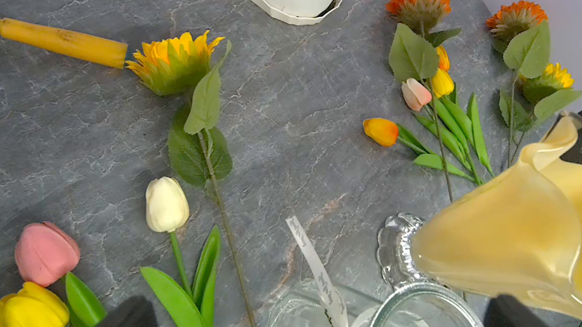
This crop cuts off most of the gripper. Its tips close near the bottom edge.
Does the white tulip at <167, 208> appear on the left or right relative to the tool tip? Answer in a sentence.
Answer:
Relative to my fingers, the white tulip at <167, 208> is on my left.
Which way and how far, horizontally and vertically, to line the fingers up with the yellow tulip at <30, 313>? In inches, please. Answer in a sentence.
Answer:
The in-plane displacement between the gripper axis and the yellow tulip at <30, 313> amounts to 7.7 inches to the left and 5.2 inches down.
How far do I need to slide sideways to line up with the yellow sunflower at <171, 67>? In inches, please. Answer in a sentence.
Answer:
The horizontal offset in the image from the tool tip to the yellow sunflower at <171, 67> is 5.3 inches to the left.
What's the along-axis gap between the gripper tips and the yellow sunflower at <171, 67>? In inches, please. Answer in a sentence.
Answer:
The remaining forward travel before the fingers are even with the yellow sunflower at <171, 67> is 9.8 inches.
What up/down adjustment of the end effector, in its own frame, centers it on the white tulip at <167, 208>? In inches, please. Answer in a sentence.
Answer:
In gripper coordinates, the vertical correction needed to align with the white tulip at <167, 208> is 4.4 inches down.
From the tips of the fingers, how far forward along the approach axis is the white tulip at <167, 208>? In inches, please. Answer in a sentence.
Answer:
The forward distance from the fingertips along the gripper's axis to the white tulip at <167, 208> is 6.7 inches.
